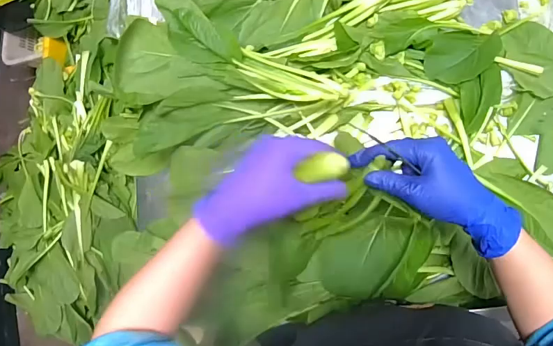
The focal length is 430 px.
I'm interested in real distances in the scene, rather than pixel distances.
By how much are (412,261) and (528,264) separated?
16.0cm

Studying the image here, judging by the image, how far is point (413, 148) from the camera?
366 millimetres

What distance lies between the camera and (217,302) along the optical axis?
1.825 ft

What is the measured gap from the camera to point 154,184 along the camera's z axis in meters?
0.628

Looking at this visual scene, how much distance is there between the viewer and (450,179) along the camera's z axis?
1.153ft

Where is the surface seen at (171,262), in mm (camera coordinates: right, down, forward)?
(-89, 76, 352)

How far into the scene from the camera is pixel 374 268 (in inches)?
18.92

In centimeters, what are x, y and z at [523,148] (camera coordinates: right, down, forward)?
(34.6, -3.8, 52.6)

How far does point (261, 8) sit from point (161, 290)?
42.9cm

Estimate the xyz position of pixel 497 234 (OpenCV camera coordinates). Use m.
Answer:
(0.199, 0.051, 0.344)

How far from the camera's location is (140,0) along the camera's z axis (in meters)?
0.649

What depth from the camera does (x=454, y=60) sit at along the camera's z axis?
1.703 feet

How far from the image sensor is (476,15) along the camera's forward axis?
1.834 feet

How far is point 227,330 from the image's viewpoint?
545 mm
